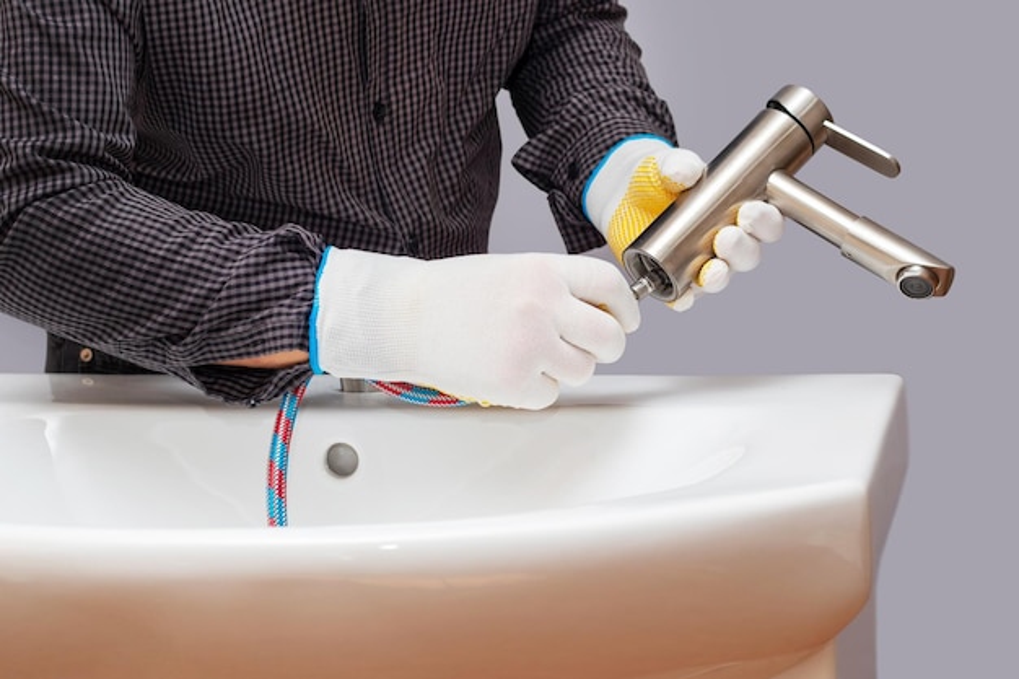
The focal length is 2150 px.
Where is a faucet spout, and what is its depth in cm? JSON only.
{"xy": [861, 238], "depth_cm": 127.3}
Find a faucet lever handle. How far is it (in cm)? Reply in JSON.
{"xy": [860, 150], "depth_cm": 134.4}
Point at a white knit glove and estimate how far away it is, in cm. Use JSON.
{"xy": [471, 323], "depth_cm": 121.0}
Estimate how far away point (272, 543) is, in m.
1.019
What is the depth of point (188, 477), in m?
1.363
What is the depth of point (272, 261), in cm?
123.3
